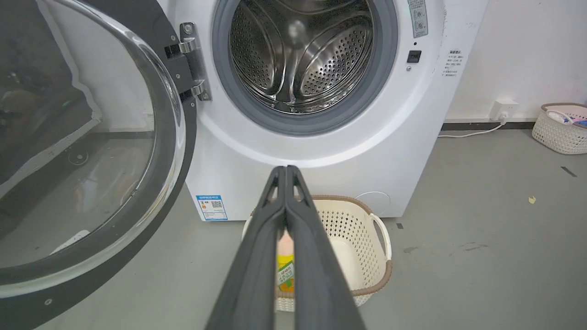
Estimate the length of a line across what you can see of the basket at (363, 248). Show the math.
Actual span ≈ 22.7 cm
Endpoints: (342, 196), (380, 289)
Span in pixels = √((380 - 342)² + (289 - 196)²) = 100 px
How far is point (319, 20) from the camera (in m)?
0.668
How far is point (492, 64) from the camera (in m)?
0.900
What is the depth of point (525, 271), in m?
0.546
